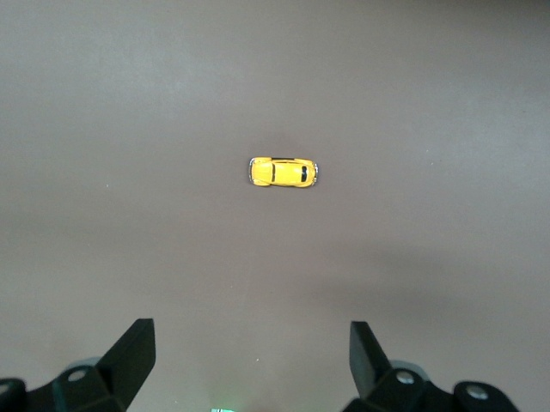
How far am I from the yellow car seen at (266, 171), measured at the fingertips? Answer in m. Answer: 0.390
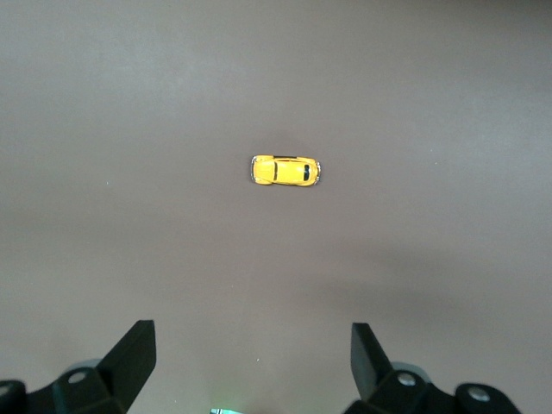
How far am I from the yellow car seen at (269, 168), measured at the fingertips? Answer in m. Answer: 0.386
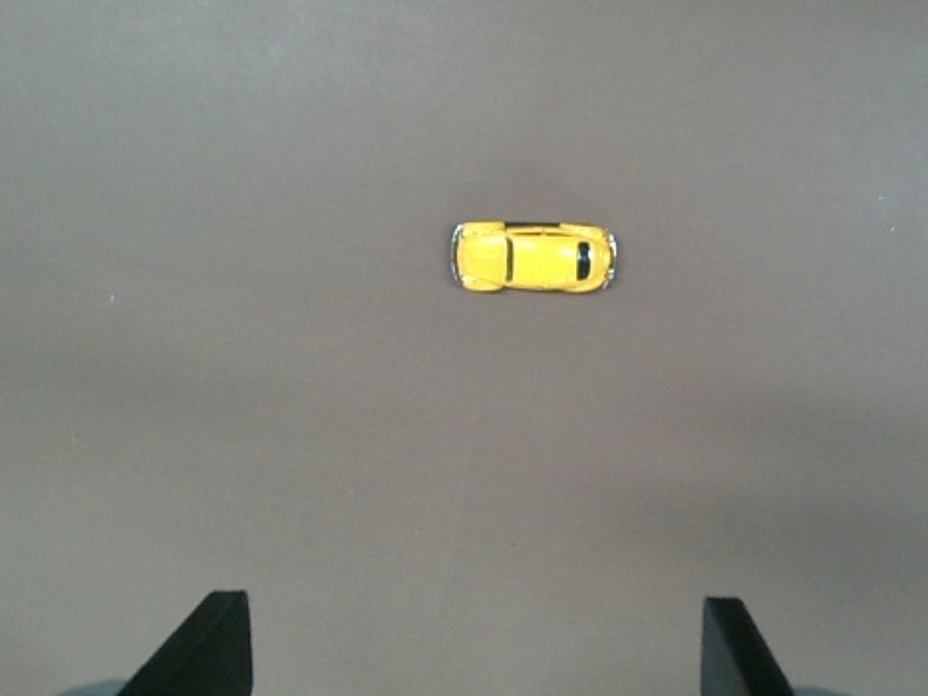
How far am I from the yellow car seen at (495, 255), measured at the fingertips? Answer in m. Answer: 0.364
